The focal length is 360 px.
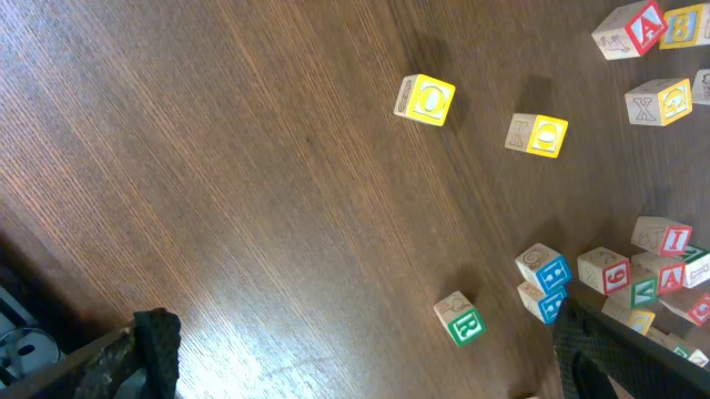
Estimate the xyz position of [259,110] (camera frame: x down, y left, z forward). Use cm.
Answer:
(-6.6, 7.1, 26.5)

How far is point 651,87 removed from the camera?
0.314 meters

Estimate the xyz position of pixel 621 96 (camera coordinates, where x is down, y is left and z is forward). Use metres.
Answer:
(-0.095, -0.244, 0.326)

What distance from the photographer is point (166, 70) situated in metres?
0.247

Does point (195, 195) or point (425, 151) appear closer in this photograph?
point (195, 195)

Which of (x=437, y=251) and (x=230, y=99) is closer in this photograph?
(x=230, y=99)

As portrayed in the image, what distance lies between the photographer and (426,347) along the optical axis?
356mm

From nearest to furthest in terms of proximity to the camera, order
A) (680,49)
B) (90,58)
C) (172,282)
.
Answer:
(90,58), (172,282), (680,49)

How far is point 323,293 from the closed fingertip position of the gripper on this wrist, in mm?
228

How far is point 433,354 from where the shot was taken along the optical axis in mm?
360

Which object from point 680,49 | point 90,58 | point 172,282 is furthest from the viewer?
point 680,49

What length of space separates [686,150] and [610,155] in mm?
90

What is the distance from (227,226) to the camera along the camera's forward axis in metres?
0.284

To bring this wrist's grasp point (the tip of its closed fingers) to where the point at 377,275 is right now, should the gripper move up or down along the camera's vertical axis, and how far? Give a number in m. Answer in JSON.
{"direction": "down", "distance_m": 0.034}

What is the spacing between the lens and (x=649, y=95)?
305 millimetres

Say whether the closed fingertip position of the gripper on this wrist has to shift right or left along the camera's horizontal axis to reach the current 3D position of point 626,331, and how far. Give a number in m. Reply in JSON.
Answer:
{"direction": "right", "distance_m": 0.055}

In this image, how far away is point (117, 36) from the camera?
23.5 cm

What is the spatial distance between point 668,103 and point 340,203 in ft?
0.951

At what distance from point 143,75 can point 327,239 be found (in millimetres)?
180

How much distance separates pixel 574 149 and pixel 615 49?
0.087m

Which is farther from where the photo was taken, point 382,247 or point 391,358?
point 391,358

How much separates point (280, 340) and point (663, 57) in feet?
1.417

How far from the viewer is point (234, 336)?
31.0cm

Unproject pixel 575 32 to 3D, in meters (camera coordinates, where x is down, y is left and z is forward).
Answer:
(-0.142, -0.185, 0.301)

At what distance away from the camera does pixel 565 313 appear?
0.084 metres

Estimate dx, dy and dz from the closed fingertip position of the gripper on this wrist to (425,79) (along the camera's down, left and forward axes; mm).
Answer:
(-119, -50, 158)

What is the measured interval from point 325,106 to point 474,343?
27.7 centimetres
